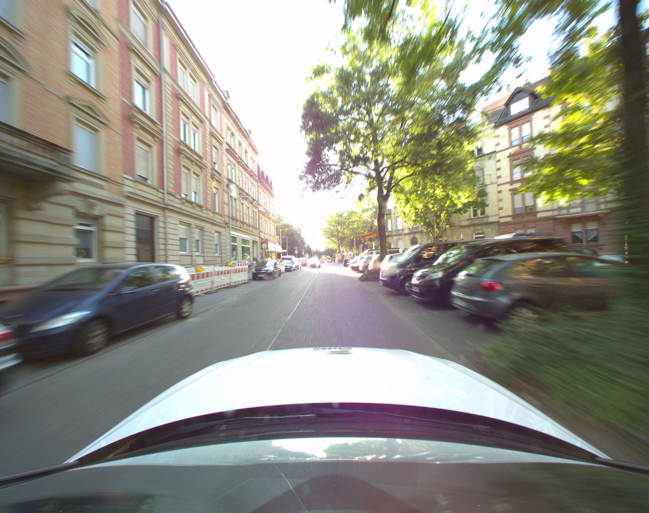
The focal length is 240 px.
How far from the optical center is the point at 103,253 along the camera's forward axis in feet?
33.9

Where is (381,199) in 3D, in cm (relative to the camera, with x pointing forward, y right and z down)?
(1476, 319, -332)

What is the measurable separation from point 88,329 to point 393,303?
721 cm

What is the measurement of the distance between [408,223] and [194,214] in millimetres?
24446

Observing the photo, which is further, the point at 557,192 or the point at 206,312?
the point at 557,192

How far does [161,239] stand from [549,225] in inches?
1313

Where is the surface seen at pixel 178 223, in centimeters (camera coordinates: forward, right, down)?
(1525, -946, -197)

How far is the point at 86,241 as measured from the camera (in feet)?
33.3

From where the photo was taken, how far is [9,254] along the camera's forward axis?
7.28 m

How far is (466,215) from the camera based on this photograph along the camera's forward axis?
31.0 m

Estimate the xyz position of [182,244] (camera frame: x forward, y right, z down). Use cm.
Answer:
(1638, -991, -67)

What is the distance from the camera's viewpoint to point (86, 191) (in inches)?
372

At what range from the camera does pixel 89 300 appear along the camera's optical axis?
4.38 m

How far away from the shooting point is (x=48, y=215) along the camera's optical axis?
319 inches

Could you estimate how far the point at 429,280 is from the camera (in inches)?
263

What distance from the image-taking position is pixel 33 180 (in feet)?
24.8

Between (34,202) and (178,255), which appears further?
(178,255)

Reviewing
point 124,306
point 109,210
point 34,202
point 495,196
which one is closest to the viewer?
point 124,306

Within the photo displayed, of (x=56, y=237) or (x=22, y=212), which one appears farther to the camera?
(x=56, y=237)

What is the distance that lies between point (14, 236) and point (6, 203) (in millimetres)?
995

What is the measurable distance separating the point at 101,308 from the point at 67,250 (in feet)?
23.0

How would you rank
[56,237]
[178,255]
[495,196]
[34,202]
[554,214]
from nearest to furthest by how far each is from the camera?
[34,202] → [56,237] → [178,255] → [554,214] → [495,196]

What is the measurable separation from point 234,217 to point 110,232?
14915mm
